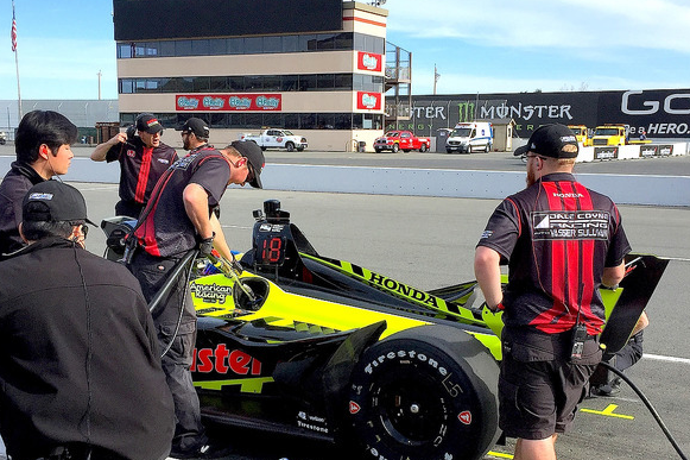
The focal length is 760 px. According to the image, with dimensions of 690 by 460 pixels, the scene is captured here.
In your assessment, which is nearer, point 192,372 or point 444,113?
point 192,372

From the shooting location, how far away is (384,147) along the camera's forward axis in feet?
171

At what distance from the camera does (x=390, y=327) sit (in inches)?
171

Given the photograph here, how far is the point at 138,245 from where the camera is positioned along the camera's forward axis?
4.14 m

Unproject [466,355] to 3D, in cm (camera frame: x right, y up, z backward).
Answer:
(55, -57, -350)

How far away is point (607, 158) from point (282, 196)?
2864 centimetres

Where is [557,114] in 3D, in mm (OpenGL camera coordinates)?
(16942, 9203, -62075)

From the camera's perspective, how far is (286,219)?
546cm

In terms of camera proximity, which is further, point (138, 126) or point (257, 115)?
point (257, 115)

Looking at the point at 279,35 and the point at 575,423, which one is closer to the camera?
the point at 575,423

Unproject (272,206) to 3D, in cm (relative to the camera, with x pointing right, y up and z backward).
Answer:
(-54, 18, -563)

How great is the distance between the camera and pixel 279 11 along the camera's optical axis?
54843mm

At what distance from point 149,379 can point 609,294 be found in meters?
2.55

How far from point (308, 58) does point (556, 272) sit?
53217mm

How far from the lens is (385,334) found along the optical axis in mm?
4308

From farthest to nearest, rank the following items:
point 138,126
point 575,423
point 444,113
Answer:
1. point 444,113
2. point 138,126
3. point 575,423

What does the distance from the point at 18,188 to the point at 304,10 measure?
2085 inches

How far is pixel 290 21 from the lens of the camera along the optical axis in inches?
2152

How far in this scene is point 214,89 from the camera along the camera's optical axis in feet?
190

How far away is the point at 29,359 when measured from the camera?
2192mm

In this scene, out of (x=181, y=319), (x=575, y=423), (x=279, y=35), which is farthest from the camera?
(x=279, y=35)

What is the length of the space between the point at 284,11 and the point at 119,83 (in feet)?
51.0

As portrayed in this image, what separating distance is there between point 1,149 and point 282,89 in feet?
65.9
